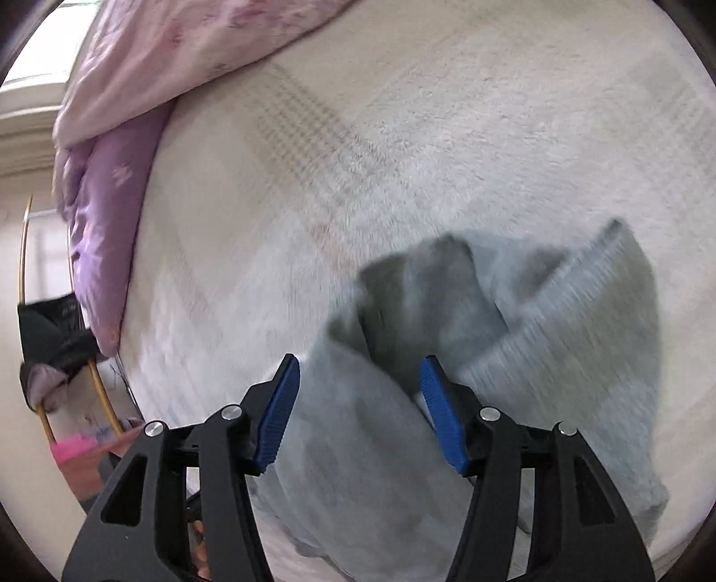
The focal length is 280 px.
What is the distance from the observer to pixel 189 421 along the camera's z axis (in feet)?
1.034
